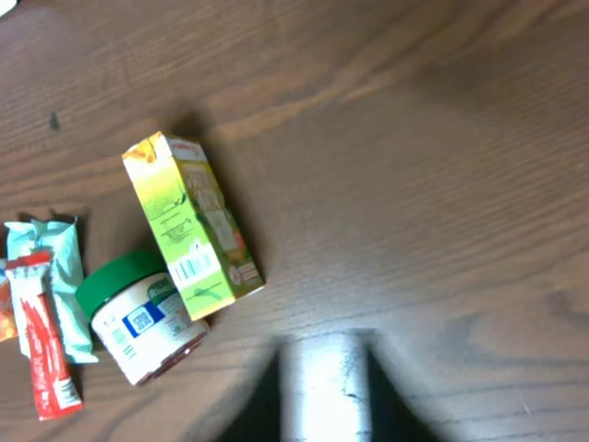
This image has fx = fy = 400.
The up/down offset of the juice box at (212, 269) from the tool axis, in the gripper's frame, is 0.072 m down.
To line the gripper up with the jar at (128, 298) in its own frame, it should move 0.132 m to the left and 0.095 m down.
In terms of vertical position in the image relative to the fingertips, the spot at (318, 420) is further down.
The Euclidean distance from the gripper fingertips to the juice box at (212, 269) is 0.189 m.
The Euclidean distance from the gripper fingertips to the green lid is 0.236 m.
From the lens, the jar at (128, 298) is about 0.278 m away.
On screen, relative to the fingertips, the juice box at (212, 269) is higher.
